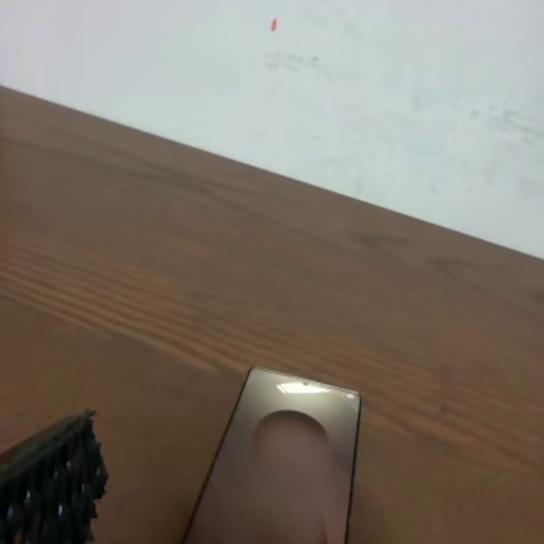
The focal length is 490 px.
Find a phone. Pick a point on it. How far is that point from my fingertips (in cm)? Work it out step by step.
Where the fingertips would meet: at (335, 446), depth ≈ 9.5 cm
Phone: at (278, 488), depth ≈ 26.5 cm
Forward = object depth − fingertip depth = 26.5 − 9.5 = 17.0 cm
Right of the fingertips ≈ -3.2 cm
Down from the fingertips ≈ 8.3 cm
Straight-line distance = √(forward² + right² + down²) = √(17.0² + (-3.2)² + 8.3²) = 19.2 cm
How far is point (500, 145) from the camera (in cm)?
56.4
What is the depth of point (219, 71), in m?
0.563
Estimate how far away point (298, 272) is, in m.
0.445
